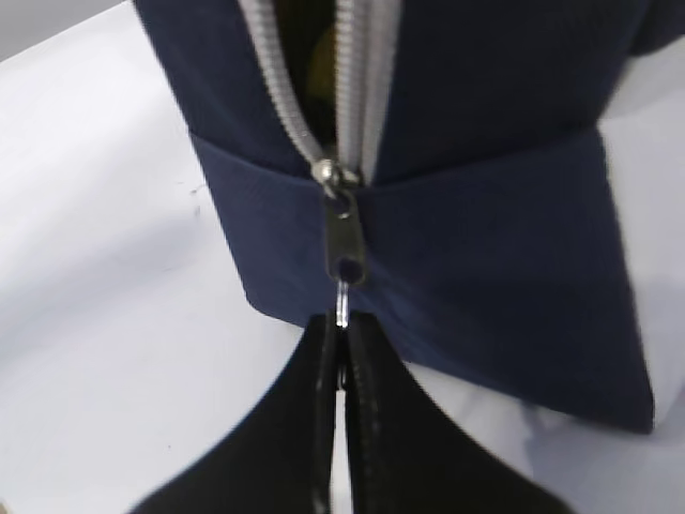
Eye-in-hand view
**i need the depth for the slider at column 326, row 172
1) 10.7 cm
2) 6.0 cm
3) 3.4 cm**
1

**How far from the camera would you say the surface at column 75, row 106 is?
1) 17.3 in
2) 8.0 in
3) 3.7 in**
1

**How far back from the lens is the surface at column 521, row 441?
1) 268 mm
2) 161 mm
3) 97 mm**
2

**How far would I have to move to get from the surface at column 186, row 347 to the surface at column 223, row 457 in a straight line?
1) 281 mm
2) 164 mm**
2

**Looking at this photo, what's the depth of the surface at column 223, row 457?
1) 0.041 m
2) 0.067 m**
2

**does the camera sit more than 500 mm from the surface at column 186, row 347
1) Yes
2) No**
2

